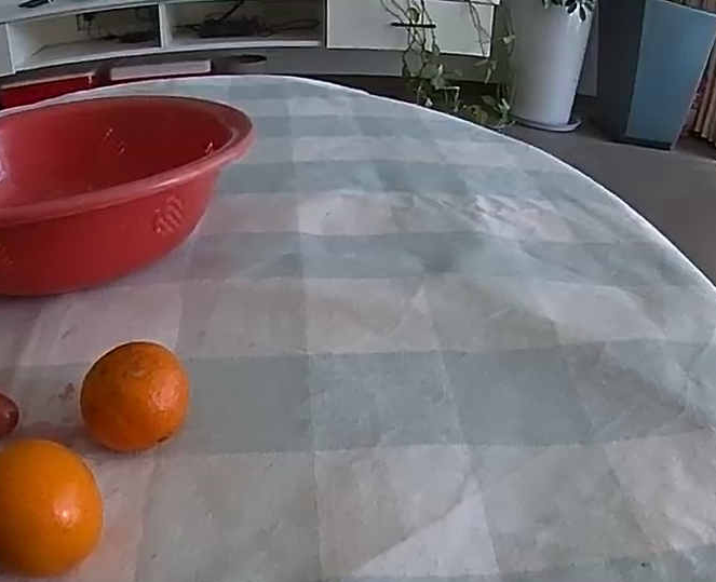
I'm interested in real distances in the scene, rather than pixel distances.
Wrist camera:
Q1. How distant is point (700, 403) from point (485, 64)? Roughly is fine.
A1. 2028 mm.

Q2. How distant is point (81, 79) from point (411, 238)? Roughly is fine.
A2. 2053 mm.

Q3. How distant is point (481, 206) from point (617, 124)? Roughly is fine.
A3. 2079 mm.

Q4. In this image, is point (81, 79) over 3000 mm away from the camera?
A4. No.

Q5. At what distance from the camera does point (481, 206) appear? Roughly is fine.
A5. 402 mm.

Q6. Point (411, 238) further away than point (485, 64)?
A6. No.

